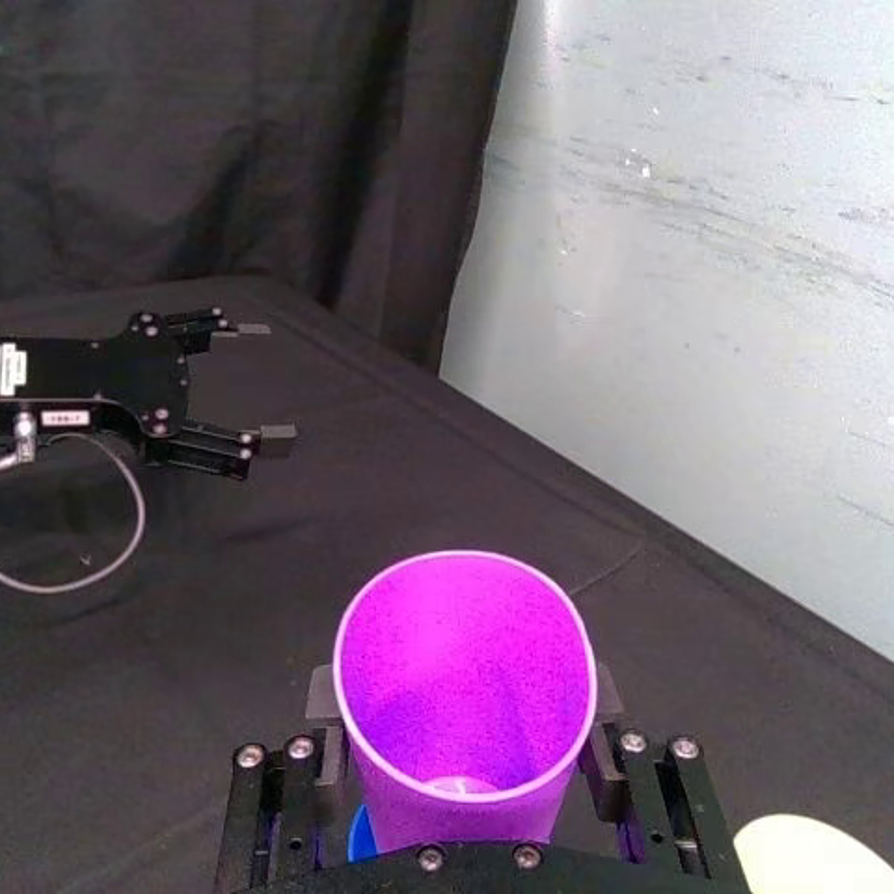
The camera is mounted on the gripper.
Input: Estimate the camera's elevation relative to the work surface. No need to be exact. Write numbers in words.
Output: thirty centimetres
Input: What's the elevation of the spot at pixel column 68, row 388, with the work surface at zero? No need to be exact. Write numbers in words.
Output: twelve centimetres
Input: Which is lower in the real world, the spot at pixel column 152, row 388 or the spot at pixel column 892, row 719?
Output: the spot at pixel column 892, row 719
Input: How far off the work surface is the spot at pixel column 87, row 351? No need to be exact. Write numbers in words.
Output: thirteen centimetres
